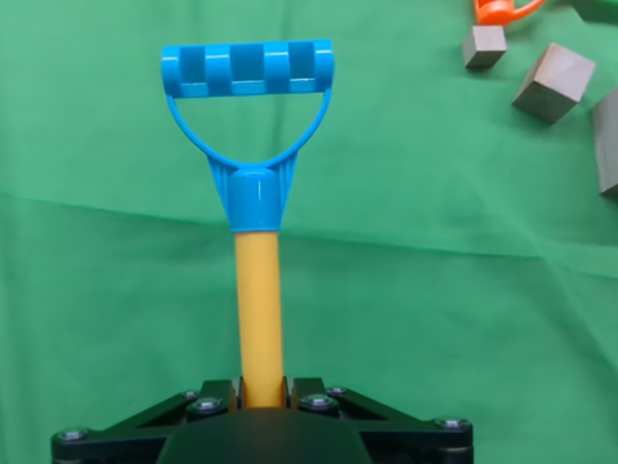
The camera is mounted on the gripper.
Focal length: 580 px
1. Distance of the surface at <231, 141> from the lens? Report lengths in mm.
I'd say 355mm.
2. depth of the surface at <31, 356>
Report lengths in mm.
Roughly 303mm.
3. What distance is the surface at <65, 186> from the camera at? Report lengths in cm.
Roughly 33.3cm.
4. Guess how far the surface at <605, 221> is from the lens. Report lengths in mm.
Around 371mm.
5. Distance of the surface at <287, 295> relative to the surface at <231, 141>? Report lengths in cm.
Straight line: 10.2cm.
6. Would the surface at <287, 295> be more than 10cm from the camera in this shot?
yes
